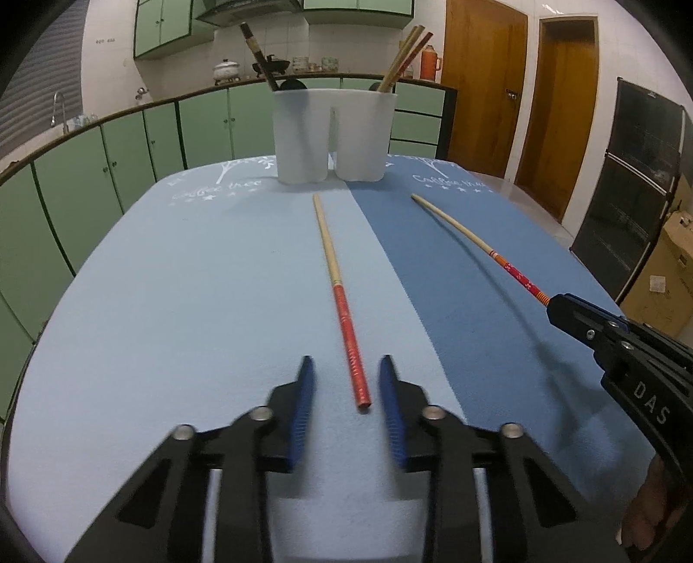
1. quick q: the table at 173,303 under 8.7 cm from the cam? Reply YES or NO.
NO
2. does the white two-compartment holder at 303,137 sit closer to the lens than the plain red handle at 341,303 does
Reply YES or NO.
NO
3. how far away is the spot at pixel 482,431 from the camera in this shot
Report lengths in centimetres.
7.0 cm, roughly.
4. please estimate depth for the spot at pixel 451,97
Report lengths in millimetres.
Somewhere near 1415 mm.
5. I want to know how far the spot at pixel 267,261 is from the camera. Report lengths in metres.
Around 0.192 m.
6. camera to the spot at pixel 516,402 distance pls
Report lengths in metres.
Approximately 0.114 m.
